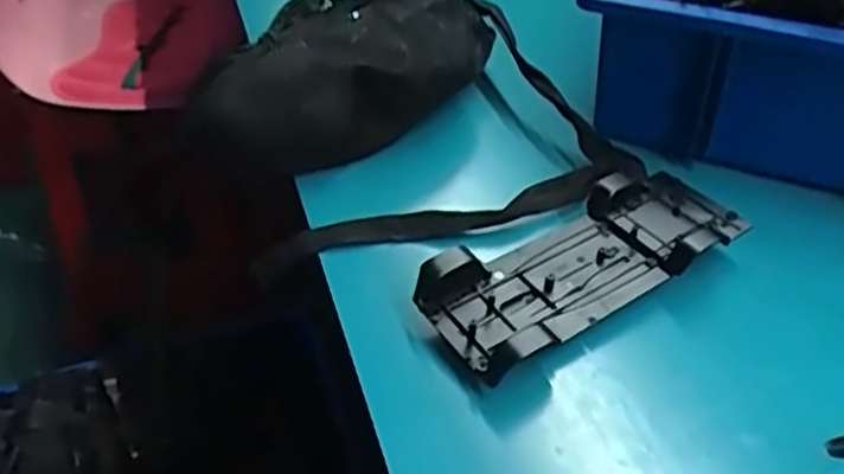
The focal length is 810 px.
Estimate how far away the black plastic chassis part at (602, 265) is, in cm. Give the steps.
Endpoints: (440, 337), (690, 186)
Physical size: about 16.8 cm
Apparent size = sqrt((690 - 440)^2 + (337 - 186)^2) = 292 px
Depth = focal length * physical size / apparent size = 810 * 16.8 / 292 = 46.6 cm
